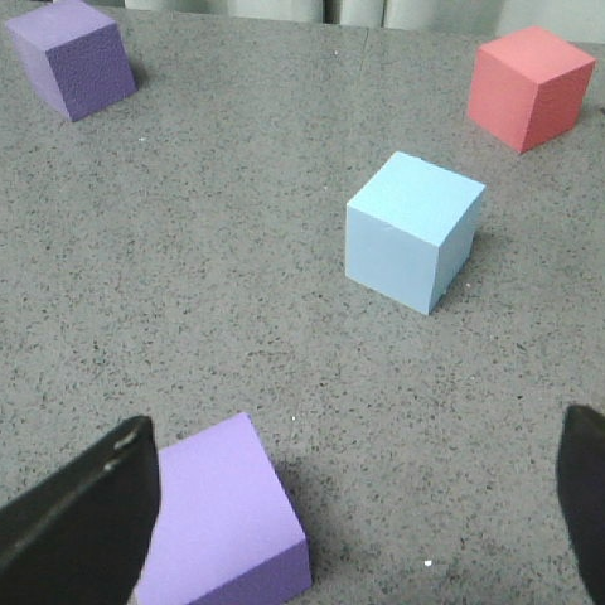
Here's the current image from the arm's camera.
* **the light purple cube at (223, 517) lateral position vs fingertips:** 5 cm to the left.
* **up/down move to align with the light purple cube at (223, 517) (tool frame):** 9 cm down.
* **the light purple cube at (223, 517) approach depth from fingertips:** 9 cm.
